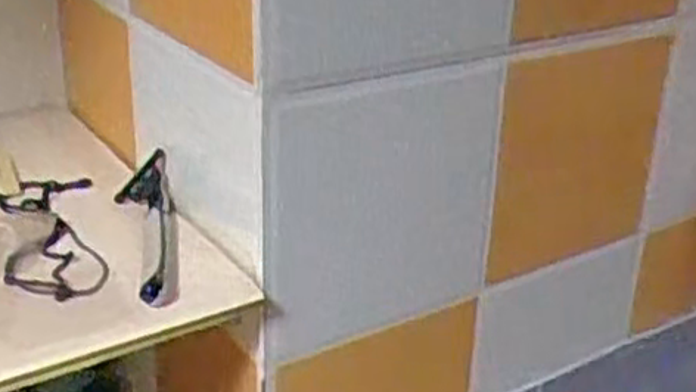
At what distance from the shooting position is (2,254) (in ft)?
1.649

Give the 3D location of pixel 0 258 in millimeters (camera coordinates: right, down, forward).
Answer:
(-173, 31, 500)

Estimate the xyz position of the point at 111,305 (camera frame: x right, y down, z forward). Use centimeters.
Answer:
(-11.2, 5.2, 47.3)

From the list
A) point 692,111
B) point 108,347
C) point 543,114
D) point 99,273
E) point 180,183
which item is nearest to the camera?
point 108,347

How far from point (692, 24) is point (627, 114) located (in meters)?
0.083

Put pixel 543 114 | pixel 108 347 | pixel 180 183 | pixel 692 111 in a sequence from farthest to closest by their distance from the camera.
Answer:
1. pixel 692 111
2. pixel 543 114
3. pixel 180 183
4. pixel 108 347

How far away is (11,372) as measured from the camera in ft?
1.397

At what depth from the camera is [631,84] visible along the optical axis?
0.661m

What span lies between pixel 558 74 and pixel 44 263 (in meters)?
0.314

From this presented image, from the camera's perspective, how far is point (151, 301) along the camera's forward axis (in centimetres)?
47.3

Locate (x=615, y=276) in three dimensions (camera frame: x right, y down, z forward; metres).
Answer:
(0.190, 0.057, 0.688)

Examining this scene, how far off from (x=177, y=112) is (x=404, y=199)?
0.139 m

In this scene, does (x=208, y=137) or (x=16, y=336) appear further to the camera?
(x=208, y=137)

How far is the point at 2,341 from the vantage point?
44.5 cm

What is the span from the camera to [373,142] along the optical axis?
53.1 centimetres

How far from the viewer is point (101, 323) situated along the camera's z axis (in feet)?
1.513

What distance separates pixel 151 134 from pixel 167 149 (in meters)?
0.019

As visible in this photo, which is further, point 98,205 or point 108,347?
point 98,205

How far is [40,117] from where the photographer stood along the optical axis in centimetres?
69.9

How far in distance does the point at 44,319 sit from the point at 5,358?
0.109 feet

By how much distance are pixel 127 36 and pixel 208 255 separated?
5.62 inches

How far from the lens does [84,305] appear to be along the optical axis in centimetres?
47.4
